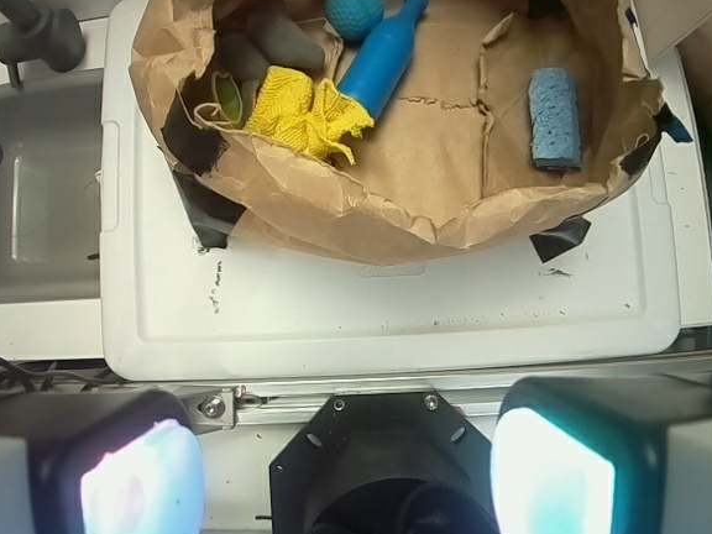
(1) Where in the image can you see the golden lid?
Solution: Not in frame.
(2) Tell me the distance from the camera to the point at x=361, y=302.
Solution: 27.9 cm.
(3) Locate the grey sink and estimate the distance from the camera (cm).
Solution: x=30, y=192, 35.9 cm
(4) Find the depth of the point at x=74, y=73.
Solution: 30.8 cm.
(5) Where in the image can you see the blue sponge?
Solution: x=555, y=118
